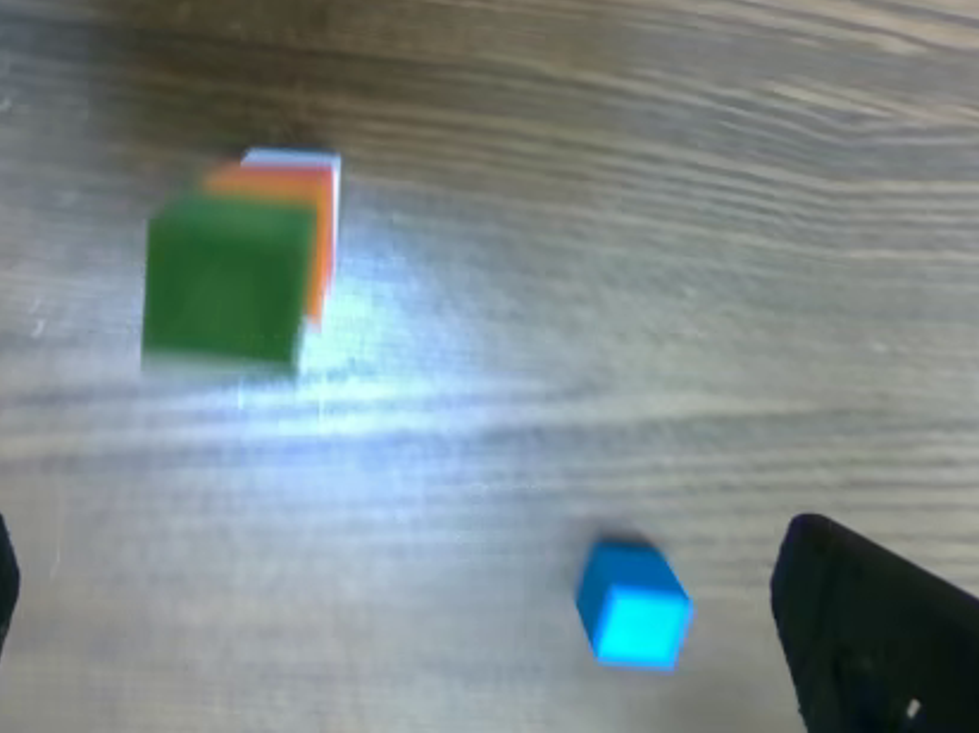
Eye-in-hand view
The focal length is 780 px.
Question: If the arm slides the green cube at pixel (222, 289) to the right in the image, does that move it away from or toward the blue cube at pixel (632, 600)?
[1] away from [2] toward
Answer: [2]

Question: A helper must lay a rope straight from the camera to one object. Which requires the longest rope, the blue cube at pixel (632, 600) or the green cube at pixel (222, 289)?
[1] the blue cube [2] the green cube
Answer: [1]

Question: Looking from the camera, where would a wedge on the blue cube at pixel (632, 600) stop it from drifting sideways into the green cube at pixel (222, 289), right or left?
[1] right [2] left
Answer: [2]

Question: If objects were handed over in order from the top of the image to the bottom, which of the green cube at pixel (222, 289) or the blue cube at pixel (632, 600) would be handed over last?
[1] the blue cube [2] the green cube
Answer: [1]

